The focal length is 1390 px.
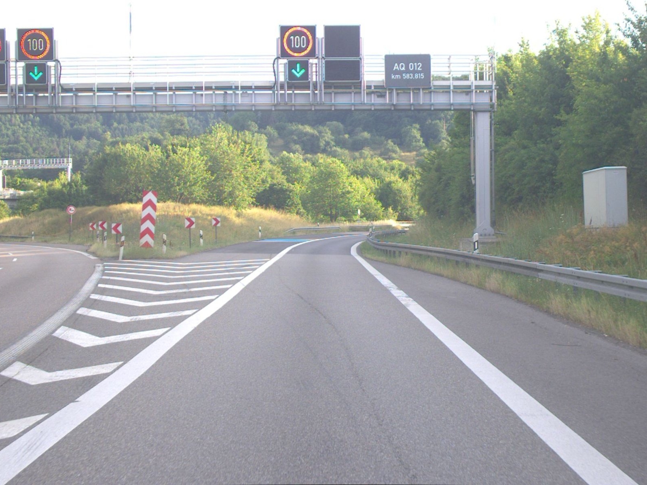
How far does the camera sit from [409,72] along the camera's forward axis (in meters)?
51.9

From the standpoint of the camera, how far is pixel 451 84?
5225cm

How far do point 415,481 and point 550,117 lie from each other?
52.9 metres

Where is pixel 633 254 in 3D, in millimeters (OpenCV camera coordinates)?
(7443, 292, 33248)

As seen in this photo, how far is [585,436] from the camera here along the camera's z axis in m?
10.3

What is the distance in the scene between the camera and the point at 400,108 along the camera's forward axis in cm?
5236

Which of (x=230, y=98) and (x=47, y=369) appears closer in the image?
(x=47, y=369)

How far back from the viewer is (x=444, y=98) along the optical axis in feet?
171

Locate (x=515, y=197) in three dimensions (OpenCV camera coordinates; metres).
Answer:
(8.57, -2.00, 61.82)

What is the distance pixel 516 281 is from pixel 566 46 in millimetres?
42080

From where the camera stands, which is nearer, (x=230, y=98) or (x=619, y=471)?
(x=619, y=471)

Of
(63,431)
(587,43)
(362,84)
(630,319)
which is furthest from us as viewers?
(587,43)

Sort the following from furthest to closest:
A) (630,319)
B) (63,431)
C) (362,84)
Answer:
(362,84) > (630,319) > (63,431)

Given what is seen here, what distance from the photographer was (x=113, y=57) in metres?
52.1

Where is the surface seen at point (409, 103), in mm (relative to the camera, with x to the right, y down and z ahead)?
(3237, -5199, 52138)

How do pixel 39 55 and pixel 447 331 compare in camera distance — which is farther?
pixel 39 55

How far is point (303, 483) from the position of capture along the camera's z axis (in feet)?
27.2

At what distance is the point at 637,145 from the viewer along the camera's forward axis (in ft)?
149

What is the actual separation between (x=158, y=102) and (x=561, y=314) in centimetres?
3068

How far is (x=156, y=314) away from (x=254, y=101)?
2947 cm

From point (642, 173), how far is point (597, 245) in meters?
8.11

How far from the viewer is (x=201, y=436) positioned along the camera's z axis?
10.1 metres

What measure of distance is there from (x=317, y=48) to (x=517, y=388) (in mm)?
39719
